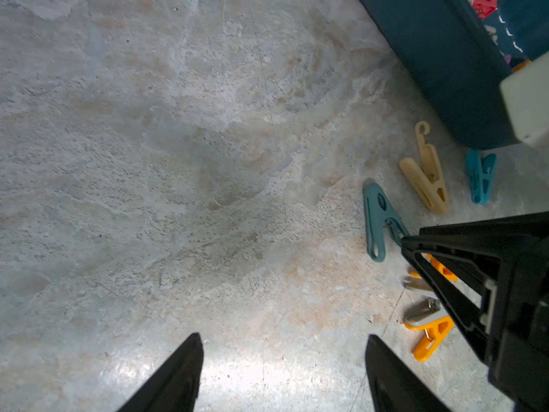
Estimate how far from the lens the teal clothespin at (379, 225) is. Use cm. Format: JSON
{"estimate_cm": 18.1}
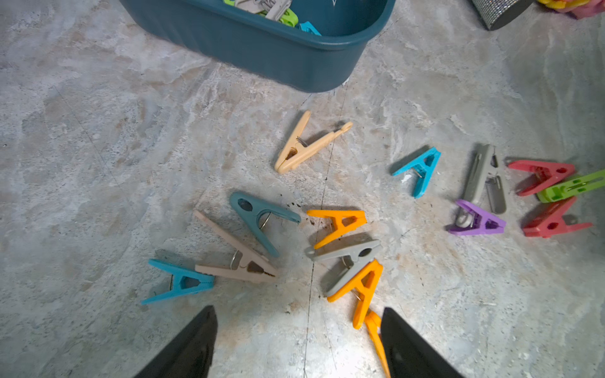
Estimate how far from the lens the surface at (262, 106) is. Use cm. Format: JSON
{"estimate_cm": 19.6}
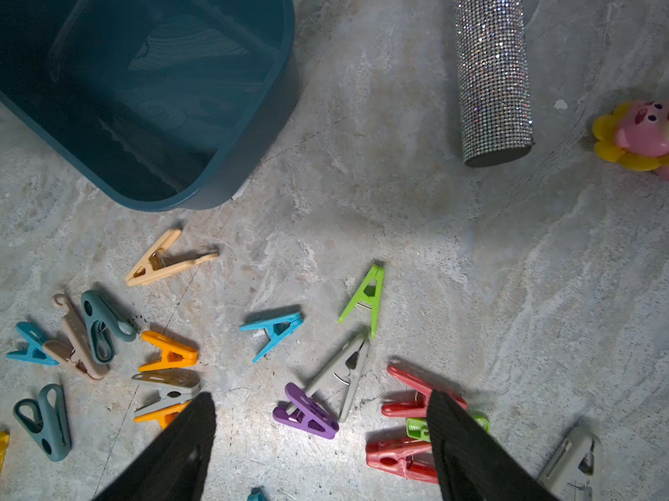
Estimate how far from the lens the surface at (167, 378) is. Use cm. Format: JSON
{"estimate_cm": 21.8}
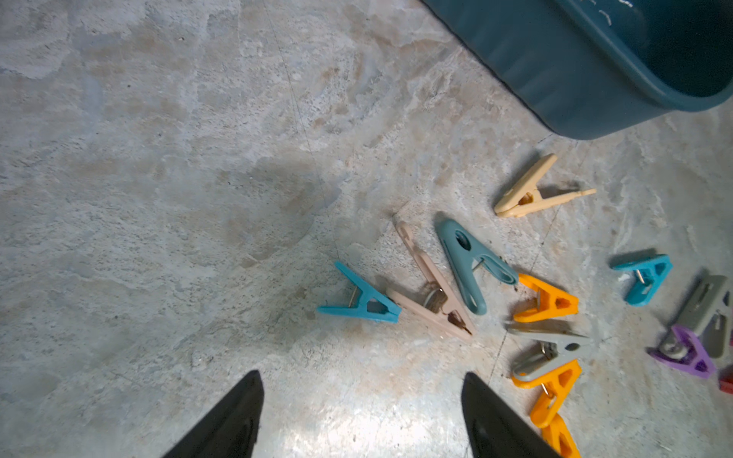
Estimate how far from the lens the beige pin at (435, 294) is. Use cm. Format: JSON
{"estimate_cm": 16.2}
